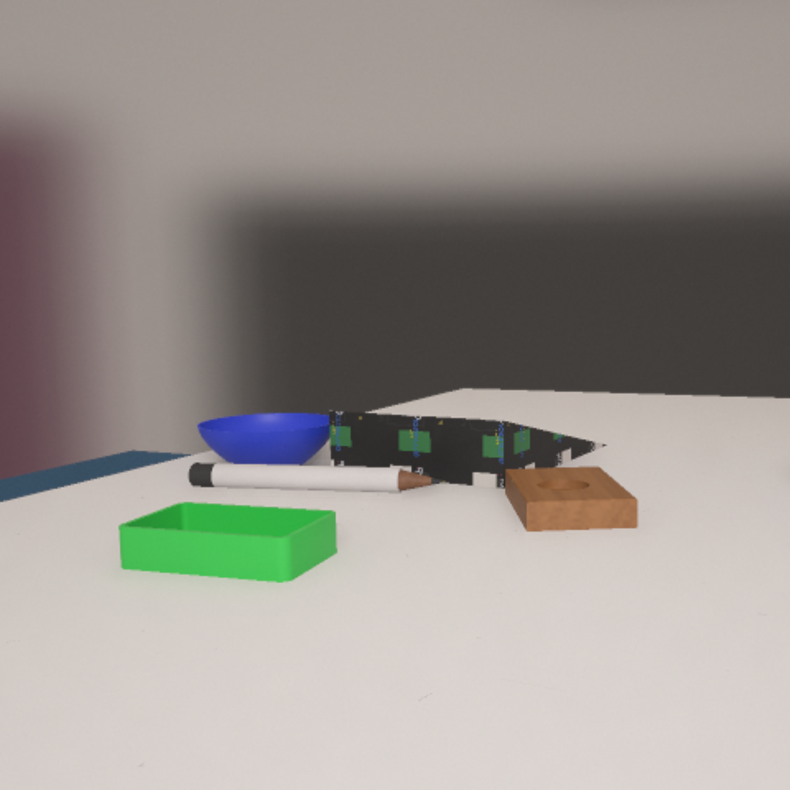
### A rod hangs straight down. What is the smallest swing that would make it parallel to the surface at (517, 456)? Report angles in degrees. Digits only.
0

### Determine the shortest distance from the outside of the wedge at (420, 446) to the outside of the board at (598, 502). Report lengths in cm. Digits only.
1.4

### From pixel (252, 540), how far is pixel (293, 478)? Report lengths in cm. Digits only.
16.1

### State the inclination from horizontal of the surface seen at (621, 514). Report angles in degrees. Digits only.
90

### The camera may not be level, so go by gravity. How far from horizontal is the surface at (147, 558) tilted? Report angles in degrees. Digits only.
90

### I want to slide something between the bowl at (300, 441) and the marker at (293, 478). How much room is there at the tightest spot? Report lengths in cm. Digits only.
2.6

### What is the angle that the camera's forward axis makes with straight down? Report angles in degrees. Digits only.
84

